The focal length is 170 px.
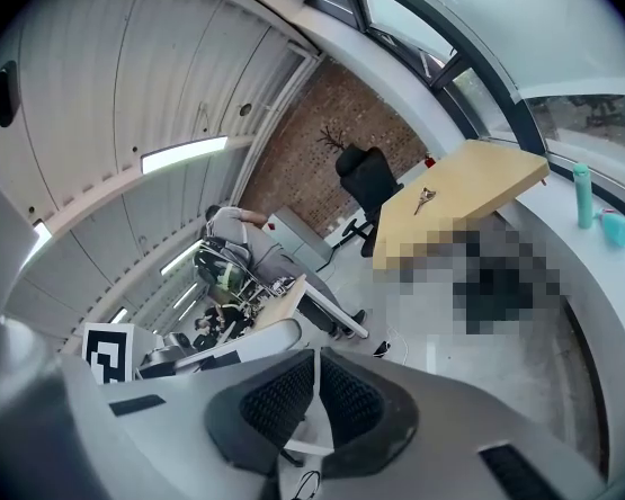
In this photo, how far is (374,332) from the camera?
50.38 inches

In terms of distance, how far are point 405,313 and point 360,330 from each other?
0.391 m

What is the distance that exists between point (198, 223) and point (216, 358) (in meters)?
4.564

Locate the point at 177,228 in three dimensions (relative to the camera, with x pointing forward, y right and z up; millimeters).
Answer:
(3227, -2974, 532)

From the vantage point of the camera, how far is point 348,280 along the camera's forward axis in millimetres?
2361

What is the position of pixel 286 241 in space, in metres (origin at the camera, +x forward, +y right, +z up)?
(3.681, -0.561, 0.186)

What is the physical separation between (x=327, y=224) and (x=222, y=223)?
9.099ft

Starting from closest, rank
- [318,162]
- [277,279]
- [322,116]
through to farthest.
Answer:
[277,279] < [322,116] < [318,162]

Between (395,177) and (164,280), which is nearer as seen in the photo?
(395,177)

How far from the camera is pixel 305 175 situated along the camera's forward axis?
3346 millimetres

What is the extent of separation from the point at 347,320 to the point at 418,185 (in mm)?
1052

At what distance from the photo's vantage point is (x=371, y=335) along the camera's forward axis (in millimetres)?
1290

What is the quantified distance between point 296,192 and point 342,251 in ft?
5.315

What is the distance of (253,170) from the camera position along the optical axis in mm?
3628

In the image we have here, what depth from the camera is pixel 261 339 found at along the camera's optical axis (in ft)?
0.404

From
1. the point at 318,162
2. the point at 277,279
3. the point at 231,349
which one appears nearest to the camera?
the point at 231,349

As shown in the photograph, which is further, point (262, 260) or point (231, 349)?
point (262, 260)

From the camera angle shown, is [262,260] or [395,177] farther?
[395,177]

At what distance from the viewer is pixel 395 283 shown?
1.532 meters

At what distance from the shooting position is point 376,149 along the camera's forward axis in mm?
1274

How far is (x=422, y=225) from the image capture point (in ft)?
1.663

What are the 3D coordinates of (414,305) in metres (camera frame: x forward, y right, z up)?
(1.154, 0.795, -0.423)

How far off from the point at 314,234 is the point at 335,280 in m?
1.516
